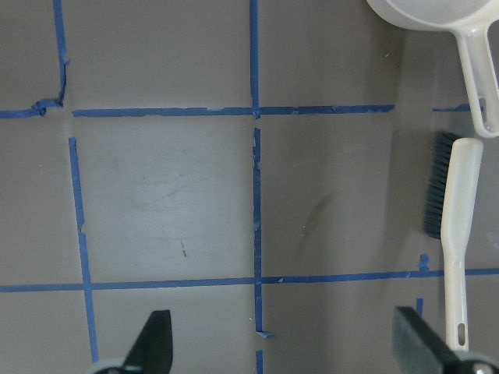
Prompt: Suppose someone nudged the cream plastic dustpan seen at <468, 19> farther from the gripper. In the camera's view, would it shift right or left?
Response: Right

Prompt: Should someone push the brush seen at <451, 195> rightward, as the camera sees it, to bring it within the gripper's reach?
Response: No

